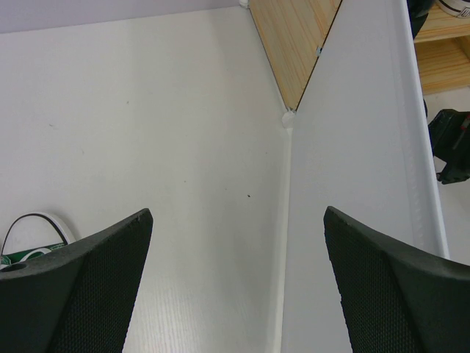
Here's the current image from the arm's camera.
(1) From the camera's viewpoint, on which side of the white corner connector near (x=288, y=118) is the green white-toed sneaker not located: left or right?
Solution: Right
(2) Which way should the gripper move sideways to bump into the green white-toed sneaker, left or right, from the camera's view?
Solution: Left
